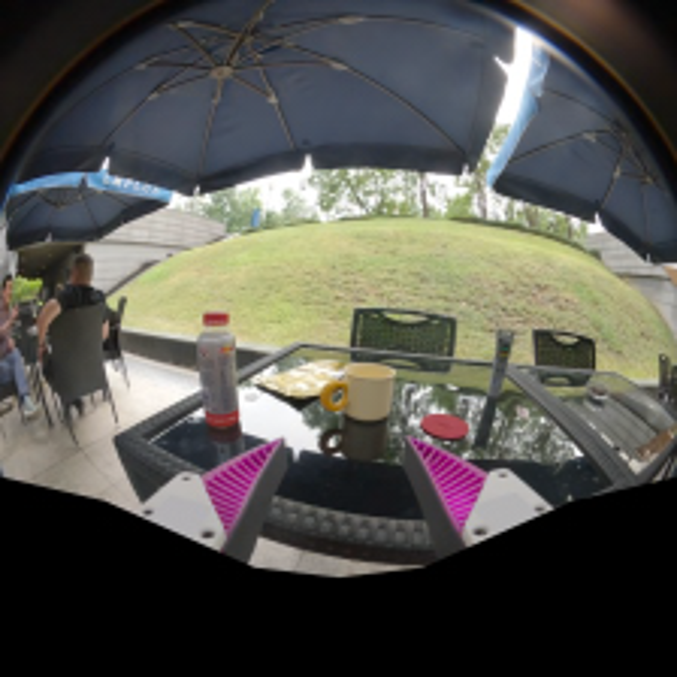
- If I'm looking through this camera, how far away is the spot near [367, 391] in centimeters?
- ~41.5 cm
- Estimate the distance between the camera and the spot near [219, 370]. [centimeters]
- ~34.8 cm
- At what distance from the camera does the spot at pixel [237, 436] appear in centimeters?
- ~35.4 cm
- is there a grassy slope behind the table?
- yes, there is
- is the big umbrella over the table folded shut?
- no, it's opened out over the table.
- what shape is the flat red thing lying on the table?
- it's round, like a flat disc.
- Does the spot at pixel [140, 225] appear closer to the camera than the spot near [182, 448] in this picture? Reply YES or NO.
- NO
